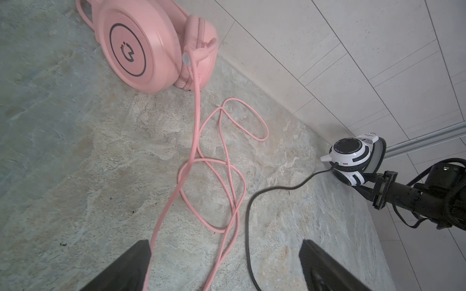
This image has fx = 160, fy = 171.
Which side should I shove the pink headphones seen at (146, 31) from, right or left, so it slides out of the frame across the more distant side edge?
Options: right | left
left
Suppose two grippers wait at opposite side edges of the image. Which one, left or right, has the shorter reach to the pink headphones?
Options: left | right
left
